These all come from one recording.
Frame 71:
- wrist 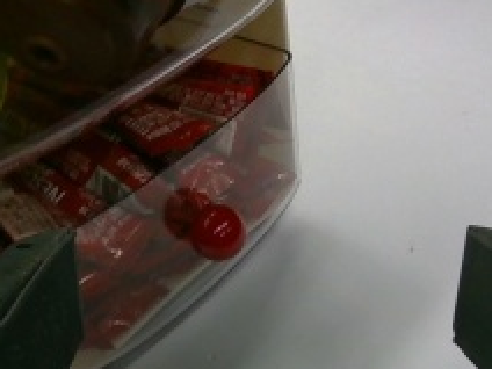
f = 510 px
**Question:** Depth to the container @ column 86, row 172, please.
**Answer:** roughly 171 mm

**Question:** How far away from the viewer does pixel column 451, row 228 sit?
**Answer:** roughly 213 mm

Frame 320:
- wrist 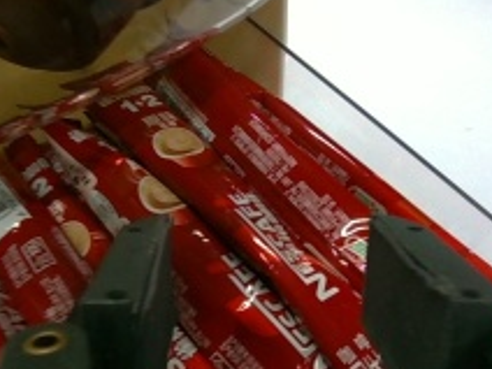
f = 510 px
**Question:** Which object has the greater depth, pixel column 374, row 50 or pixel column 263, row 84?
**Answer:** pixel column 374, row 50

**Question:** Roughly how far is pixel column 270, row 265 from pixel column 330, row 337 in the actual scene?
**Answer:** roughly 23 mm

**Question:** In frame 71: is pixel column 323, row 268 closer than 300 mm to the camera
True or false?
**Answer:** true

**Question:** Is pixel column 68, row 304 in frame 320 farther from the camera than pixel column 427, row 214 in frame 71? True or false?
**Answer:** false

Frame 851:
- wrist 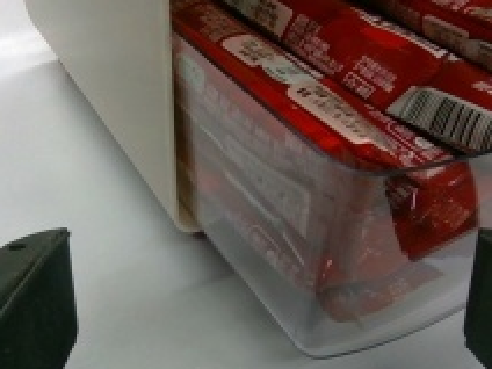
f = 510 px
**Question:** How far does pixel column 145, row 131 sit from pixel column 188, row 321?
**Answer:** roughly 58 mm

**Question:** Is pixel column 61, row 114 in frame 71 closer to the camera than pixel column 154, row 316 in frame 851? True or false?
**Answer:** true

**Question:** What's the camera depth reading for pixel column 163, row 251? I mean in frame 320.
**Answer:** roughly 89 mm

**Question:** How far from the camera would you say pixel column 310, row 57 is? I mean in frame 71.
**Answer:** roughly 334 mm

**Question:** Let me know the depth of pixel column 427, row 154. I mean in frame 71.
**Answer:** roughly 249 mm

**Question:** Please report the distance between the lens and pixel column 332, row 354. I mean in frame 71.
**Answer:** roughly 177 mm

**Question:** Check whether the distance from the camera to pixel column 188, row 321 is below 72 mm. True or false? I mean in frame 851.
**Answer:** false

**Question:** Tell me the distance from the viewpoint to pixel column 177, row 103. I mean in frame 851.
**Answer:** roughly 123 mm

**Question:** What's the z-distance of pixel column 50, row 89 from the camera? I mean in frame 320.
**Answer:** roughly 115 mm

